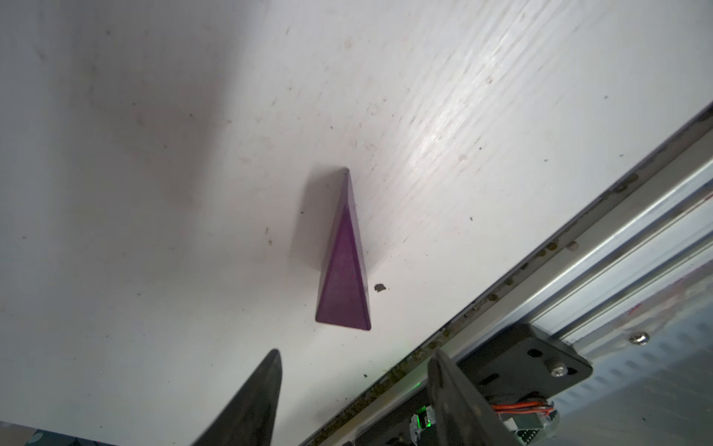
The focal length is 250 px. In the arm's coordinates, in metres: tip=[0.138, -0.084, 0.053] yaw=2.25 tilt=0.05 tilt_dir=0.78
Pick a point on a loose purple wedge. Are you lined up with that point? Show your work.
Loose purple wedge: at (343, 270)
Going straight down, the gripper lands at: (355, 319)
Offset right in the image ~ -0.004 m
Offset up in the image ~ 0.027 m
Image right, in the arm's axes = (cos(yaw), sin(yaw)) = (cos(2.25), sin(2.25)) = (-0.628, 0.778)
Image up, in the arm's axes = (-sin(yaw), cos(yaw)) = (-0.778, -0.628)
Move = offset right * image right + offset up * image up = -0.004 * (-0.628, 0.778) + 0.027 * (-0.778, -0.628) = (-0.018, -0.020) m
Goal = tip + move = (0.138, -0.084) + (-0.018, -0.020) = (0.120, -0.104) m
Distance to move = sqrt((-0.018)**2 + (-0.020)**2) = 0.027 m
Lined up (within 0.02 m)? 0.027 >= 0.02, so no
